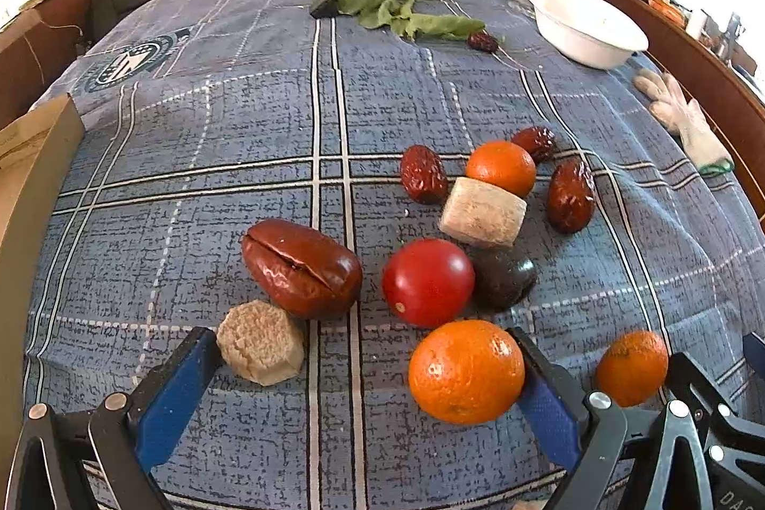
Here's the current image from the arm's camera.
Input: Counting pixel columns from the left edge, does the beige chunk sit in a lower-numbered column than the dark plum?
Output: yes
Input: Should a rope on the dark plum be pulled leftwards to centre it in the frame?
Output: yes
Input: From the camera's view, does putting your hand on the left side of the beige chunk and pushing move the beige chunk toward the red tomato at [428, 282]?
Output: yes
